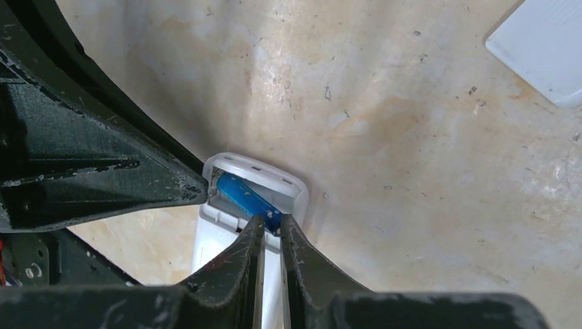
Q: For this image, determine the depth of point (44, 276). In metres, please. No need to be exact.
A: 0.28
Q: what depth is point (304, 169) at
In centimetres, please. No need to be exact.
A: 16
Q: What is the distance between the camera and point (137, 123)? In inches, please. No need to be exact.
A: 6
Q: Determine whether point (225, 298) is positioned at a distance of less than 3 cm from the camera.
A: no
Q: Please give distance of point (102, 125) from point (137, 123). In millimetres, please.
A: 24
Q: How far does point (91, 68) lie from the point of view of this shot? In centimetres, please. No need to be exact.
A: 15
